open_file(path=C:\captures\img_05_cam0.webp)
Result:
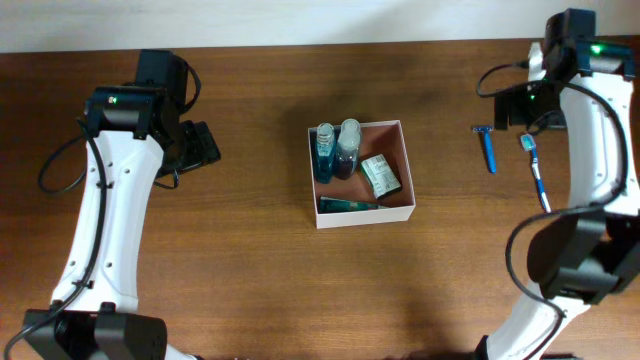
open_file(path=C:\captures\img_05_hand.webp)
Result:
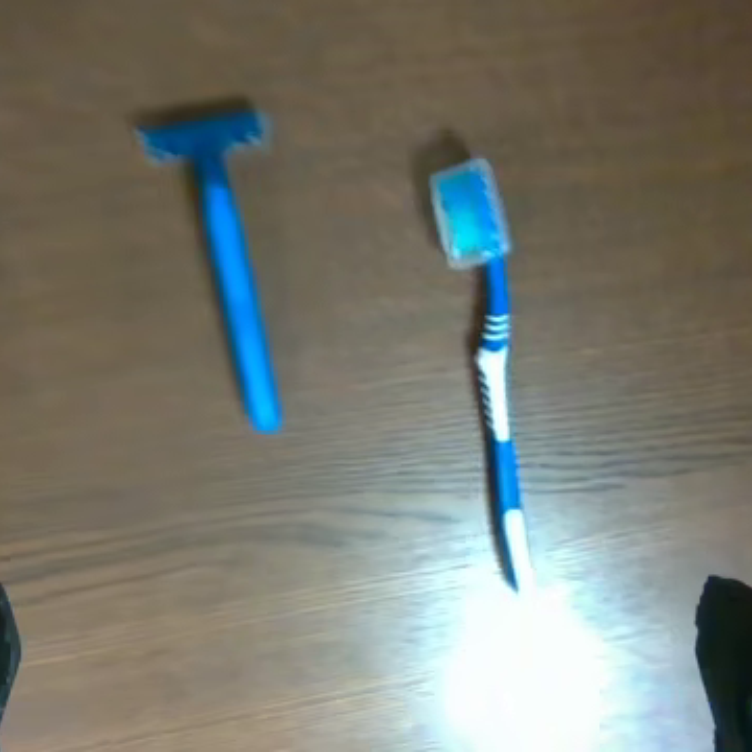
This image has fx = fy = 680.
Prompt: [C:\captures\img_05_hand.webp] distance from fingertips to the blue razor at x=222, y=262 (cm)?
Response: 16.6 centimeters

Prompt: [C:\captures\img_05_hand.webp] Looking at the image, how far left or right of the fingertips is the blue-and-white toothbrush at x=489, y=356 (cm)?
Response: 5.8 centimeters right

